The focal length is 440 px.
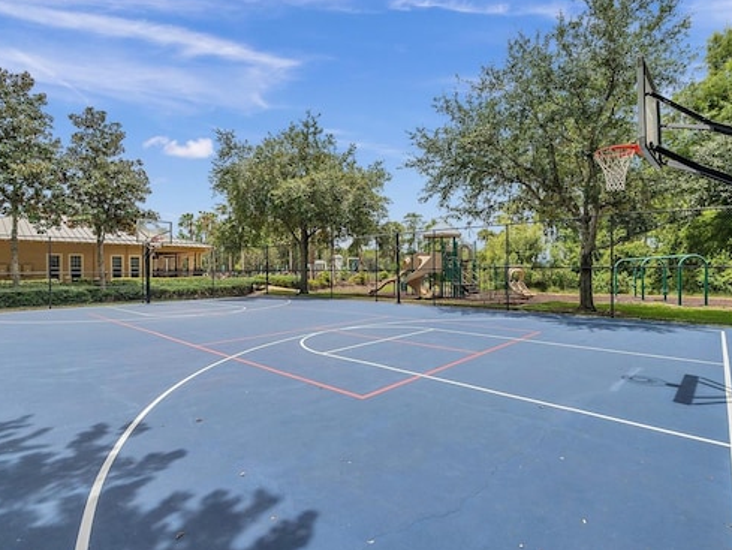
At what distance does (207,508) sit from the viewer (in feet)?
10.3

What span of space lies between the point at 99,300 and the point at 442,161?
16496 mm

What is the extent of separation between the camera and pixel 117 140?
76.6ft

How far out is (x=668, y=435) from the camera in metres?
4.42

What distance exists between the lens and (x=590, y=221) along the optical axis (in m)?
15.0

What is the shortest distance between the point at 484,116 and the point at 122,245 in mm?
25478

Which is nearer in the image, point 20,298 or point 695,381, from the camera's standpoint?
point 695,381

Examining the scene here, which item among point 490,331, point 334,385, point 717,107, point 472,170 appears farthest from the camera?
point 717,107

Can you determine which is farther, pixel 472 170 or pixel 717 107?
pixel 717 107

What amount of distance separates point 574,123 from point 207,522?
47.9ft

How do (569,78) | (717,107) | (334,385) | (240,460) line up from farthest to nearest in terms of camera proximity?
(717,107) → (569,78) → (334,385) → (240,460)

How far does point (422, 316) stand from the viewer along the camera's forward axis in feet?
48.3

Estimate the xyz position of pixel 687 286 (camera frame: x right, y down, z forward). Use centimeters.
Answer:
(1777, 64, 2416)

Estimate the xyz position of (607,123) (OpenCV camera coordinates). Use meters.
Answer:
(7.35, -4.62, 13.23)

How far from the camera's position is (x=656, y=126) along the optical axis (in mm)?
6122

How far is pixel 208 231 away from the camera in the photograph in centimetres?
5402

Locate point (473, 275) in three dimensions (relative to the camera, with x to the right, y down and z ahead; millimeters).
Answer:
(5620, -17, 22736)

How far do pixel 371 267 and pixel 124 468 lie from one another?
100 ft

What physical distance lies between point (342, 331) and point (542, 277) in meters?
19.3

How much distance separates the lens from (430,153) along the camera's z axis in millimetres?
16612

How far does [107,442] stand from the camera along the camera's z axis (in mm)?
4290

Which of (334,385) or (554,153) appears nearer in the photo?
(334,385)

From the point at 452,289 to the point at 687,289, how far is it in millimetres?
13741
